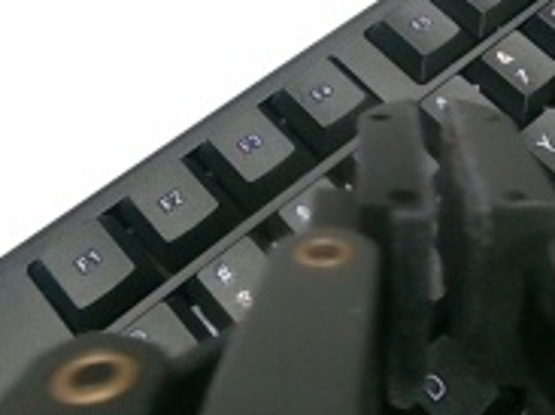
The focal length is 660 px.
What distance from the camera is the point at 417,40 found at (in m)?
0.142

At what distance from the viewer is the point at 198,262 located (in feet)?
0.416

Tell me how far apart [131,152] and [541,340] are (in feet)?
0.361

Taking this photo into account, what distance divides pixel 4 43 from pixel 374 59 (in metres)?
0.095

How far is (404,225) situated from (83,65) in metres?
0.118

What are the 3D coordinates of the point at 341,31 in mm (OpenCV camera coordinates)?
(15, -40, 148)

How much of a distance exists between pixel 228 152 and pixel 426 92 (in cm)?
4.4

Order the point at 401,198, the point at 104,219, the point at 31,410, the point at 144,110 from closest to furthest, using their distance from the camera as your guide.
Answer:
the point at 31,410 < the point at 401,198 < the point at 104,219 < the point at 144,110

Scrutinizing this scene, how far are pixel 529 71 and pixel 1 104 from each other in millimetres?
123

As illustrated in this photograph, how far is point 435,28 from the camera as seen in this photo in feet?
0.469

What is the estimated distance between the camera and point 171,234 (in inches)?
4.99

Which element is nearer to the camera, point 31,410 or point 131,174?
point 31,410

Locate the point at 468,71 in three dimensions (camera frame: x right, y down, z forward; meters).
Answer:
(0.042, -0.030, 0.142)

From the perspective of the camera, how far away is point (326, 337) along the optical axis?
64 millimetres

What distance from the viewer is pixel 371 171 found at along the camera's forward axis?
3.48 inches

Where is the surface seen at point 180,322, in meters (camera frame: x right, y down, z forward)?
(-0.016, 0.020, 0.120)

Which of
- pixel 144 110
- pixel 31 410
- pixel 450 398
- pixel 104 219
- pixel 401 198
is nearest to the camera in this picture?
pixel 31 410

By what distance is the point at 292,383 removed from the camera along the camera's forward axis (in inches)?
2.31

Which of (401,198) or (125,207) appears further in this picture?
(125,207)

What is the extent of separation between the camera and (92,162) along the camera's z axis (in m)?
0.159

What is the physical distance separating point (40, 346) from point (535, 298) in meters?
0.087

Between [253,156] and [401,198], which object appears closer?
[401,198]

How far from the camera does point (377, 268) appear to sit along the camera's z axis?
75mm
